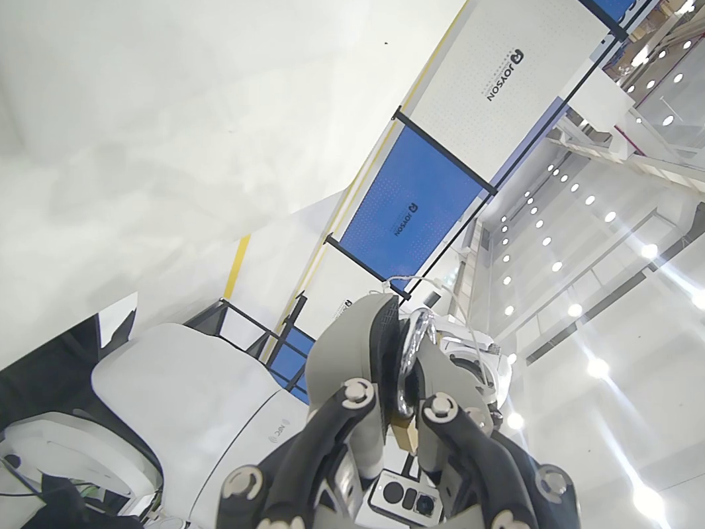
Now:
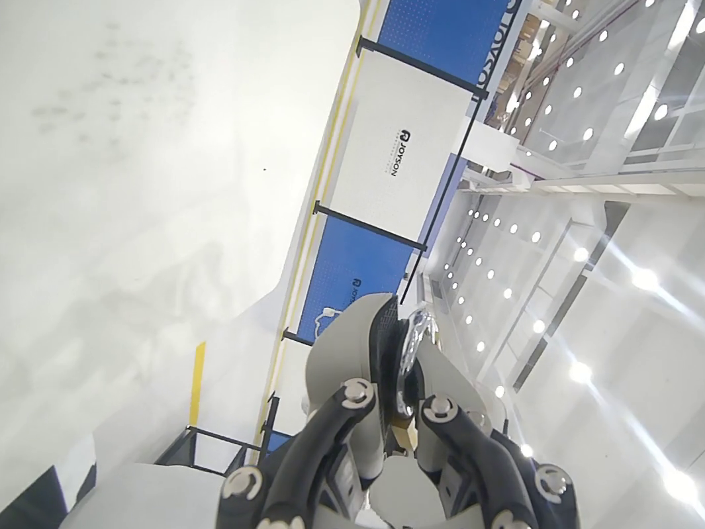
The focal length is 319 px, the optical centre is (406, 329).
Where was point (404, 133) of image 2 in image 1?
[516, 53]
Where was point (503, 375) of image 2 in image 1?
[521, 345]
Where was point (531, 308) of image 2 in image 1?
[575, 290]
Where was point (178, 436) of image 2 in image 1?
[211, 305]
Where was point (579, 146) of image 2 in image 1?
[696, 131]
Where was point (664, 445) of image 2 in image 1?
[649, 462]
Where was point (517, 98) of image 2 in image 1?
[648, 54]
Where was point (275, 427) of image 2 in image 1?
[297, 323]
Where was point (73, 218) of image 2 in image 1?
[186, 27]
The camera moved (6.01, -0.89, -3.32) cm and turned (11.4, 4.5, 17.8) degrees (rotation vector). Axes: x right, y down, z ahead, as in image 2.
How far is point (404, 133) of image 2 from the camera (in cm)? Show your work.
In image 1: (516, 53)
Lens distortion: too large to triangulate
Depth ≈ 290.2 cm
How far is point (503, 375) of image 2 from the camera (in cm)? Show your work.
In image 1: (521, 345)
Lens distortion: small
With the camera's turn undone = (521, 345) rotated by (-11.4, -4.5, -17.8) degrees = (505, 375)
Shift in x = 505 - 503 = 2 px, too small to triangulate
Depth ≈ 964.0 cm
